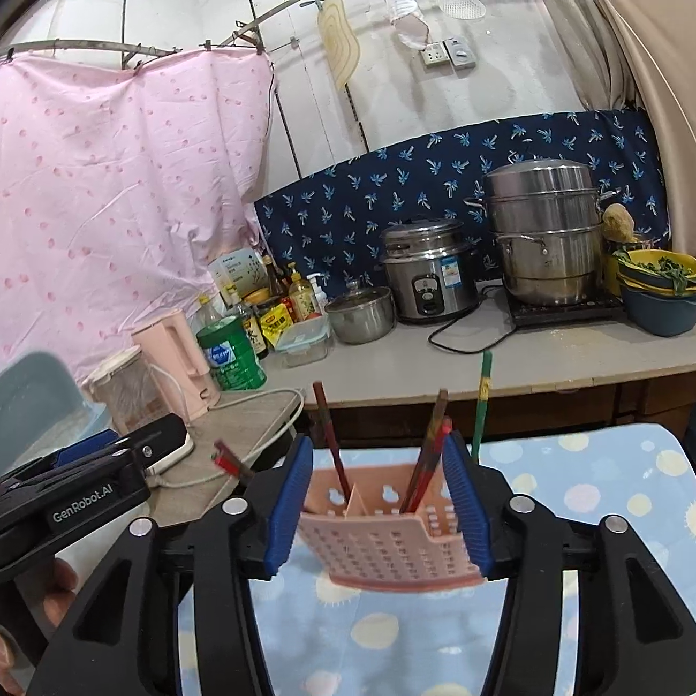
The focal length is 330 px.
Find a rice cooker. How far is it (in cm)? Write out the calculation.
Pixel: (427, 255)
Edge pixels: (423, 219), (433, 322)
Span in the image = sqrt((433 - 423)^2 + (322 - 219)^2) = 103 px
True span: about 27.0 cm
Distance = focal length * true span / span in the image = 330 * 27.0 / 103 = 86.5 cm
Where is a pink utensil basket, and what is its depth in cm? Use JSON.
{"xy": [370, 547], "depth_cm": 26.7}
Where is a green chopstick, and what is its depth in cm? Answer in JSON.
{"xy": [486, 356], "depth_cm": 26.4}
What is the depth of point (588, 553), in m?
0.059
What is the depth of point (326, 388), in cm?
71.4
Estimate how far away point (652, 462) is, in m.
0.321
